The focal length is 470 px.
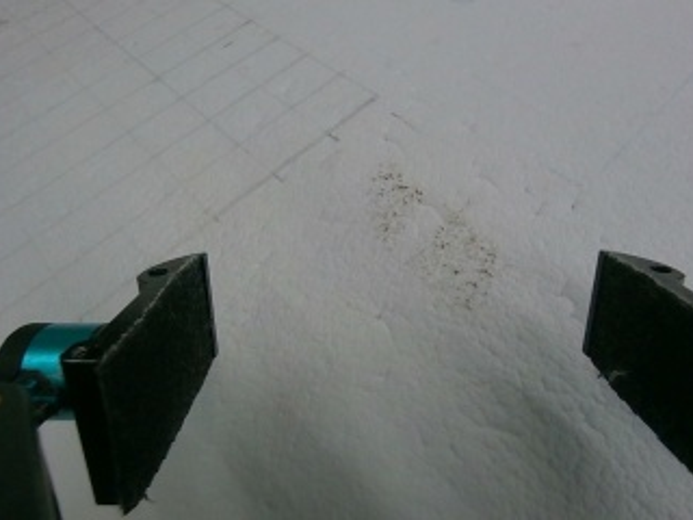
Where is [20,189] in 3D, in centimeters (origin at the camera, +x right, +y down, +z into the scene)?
(-11.5, -2.5, 16.5)

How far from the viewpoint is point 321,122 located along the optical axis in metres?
0.16

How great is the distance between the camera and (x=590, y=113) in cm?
15.0

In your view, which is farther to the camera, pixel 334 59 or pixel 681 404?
pixel 334 59

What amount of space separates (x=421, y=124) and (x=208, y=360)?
0.10 meters

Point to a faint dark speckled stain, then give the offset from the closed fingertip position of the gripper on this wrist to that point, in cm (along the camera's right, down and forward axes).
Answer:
[438, 232], offset (1.6, -1.4, 2.1)

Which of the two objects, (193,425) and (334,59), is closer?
(193,425)

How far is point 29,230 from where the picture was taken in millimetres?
154

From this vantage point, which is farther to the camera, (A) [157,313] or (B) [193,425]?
(B) [193,425]

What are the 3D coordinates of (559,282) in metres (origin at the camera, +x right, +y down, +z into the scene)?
(0.055, 0.006, 0.121)

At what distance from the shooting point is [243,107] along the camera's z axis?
0.17m

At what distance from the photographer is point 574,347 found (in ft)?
0.37

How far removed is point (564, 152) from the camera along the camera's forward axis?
0.469ft

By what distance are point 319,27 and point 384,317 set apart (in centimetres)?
13.5

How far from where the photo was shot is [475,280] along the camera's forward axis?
124 mm

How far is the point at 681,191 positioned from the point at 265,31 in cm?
16.4

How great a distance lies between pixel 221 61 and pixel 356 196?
93 millimetres

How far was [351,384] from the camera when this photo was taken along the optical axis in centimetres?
11.4
